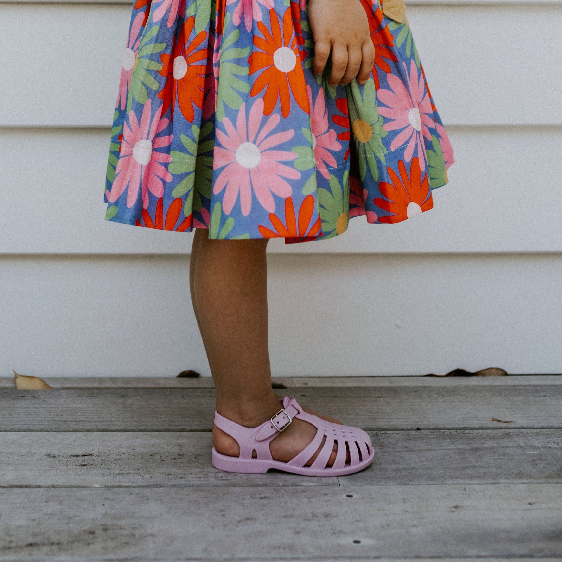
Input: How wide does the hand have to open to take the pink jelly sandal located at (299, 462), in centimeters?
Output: ~7.8cm
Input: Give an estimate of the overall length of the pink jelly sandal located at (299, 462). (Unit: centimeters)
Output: ~16.8cm
